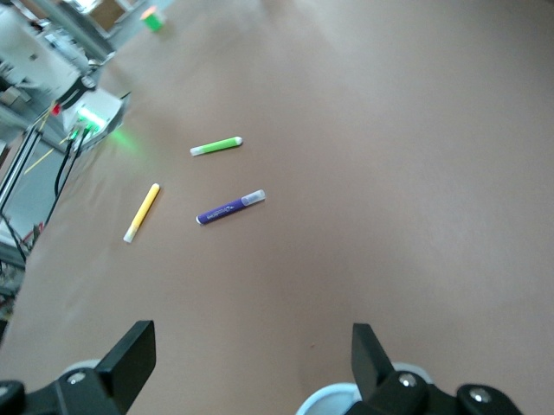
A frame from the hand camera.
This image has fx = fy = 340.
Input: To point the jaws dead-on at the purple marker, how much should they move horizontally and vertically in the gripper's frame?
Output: 5.1 centimeters to the left; 2.3 centimeters up
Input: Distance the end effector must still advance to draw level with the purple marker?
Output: 37.2 centimeters
